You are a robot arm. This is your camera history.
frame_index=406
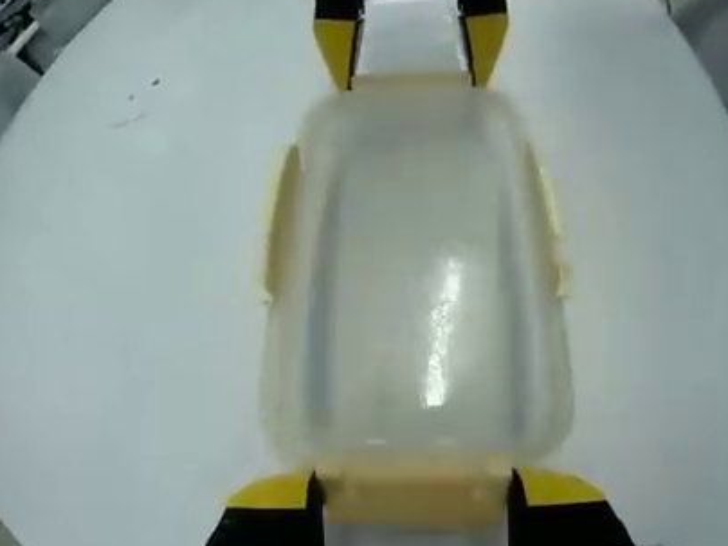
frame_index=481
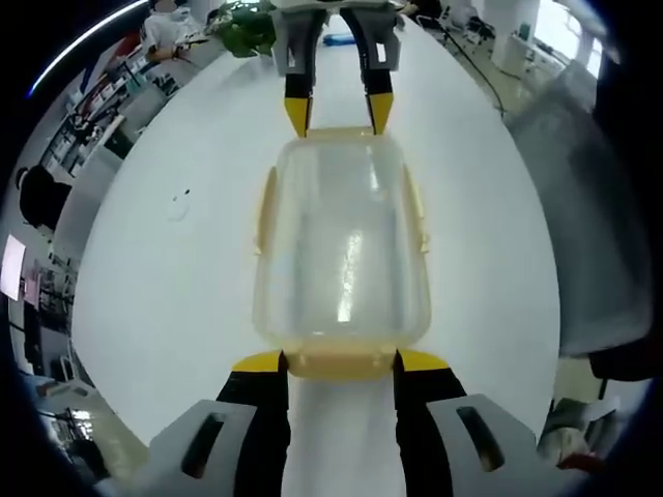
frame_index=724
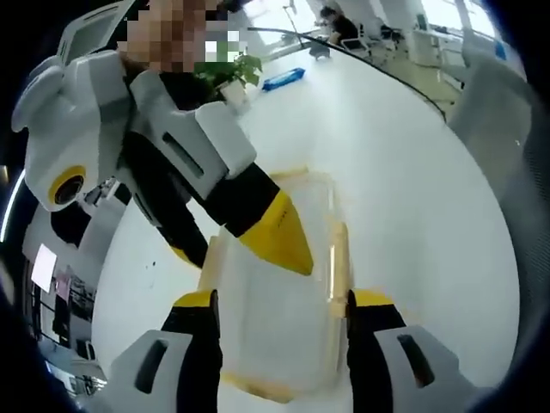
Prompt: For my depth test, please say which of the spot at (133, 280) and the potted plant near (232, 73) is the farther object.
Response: the potted plant near (232, 73)

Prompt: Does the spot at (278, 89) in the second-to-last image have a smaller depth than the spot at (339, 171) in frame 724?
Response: no

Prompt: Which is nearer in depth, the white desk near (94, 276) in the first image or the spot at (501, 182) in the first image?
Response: the spot at (501, 182) in the first image

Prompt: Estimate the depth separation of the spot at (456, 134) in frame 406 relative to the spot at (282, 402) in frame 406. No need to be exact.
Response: 33 millimeters

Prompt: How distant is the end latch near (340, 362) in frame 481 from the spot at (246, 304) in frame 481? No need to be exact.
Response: 163 millimeters

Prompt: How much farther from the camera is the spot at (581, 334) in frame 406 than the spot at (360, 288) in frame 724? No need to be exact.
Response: 28 millimeters

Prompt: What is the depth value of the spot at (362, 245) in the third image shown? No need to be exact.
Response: 171 millimeters

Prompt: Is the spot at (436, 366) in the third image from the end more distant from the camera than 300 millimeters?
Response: no

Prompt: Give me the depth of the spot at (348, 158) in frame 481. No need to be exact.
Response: 220 millimeters

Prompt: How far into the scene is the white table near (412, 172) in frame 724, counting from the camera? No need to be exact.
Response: 186 millimeters

